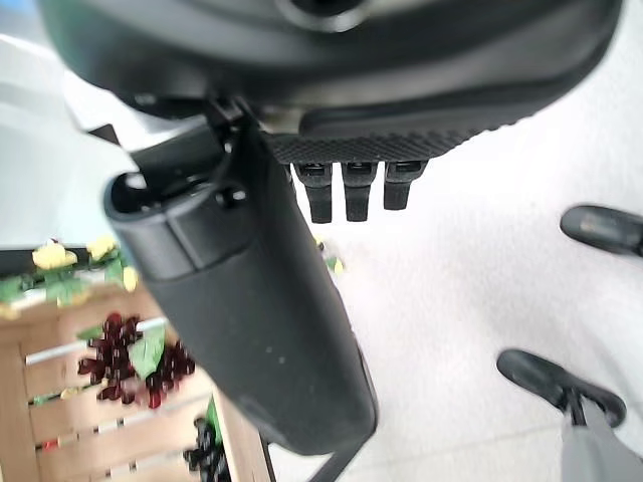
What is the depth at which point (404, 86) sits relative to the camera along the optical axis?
0.157 feet

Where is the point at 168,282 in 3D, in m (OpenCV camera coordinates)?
(-0.034, 0.007, 0.065)

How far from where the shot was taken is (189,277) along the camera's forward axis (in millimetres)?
65

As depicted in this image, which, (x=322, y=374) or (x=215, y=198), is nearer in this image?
(x=215, y=198)

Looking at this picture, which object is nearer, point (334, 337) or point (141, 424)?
point (334, 337)

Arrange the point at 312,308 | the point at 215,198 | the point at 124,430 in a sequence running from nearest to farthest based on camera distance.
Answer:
1. the point at 215,198
2. the point at 312,308
3. the point at 124,430

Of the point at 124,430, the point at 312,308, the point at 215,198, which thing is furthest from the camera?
the point at 124,430

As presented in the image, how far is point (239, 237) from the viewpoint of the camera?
6.4cm

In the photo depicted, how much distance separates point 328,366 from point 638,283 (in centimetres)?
63.9

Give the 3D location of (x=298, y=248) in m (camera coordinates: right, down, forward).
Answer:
(-0.006, -0.001, 0.080)

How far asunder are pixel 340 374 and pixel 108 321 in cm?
47.4

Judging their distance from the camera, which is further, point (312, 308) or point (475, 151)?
point (475, 151)

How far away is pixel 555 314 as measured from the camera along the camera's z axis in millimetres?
542

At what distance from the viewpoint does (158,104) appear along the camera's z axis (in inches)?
2.06

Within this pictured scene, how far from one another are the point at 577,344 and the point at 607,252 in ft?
0.55

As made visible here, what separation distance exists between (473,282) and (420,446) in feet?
1.31

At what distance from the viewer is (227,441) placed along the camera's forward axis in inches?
14.55

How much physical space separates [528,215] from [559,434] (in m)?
0.41

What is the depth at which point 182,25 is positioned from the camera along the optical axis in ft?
0.14

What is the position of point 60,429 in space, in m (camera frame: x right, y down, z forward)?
(-0.384, 0.262, 0.432)

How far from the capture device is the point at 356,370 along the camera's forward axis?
11.4cm

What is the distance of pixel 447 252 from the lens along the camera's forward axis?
2.035 ft

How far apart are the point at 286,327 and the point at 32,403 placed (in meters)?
0.56
